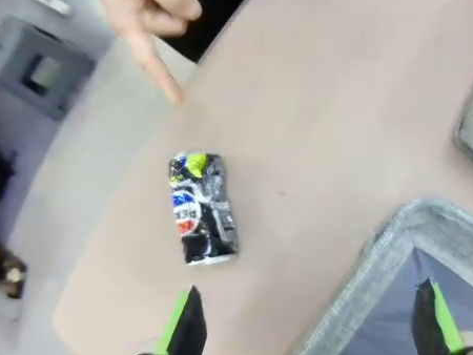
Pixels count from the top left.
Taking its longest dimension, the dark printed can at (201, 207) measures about 4.1 inches.
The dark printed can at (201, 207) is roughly 2.3 inches across.
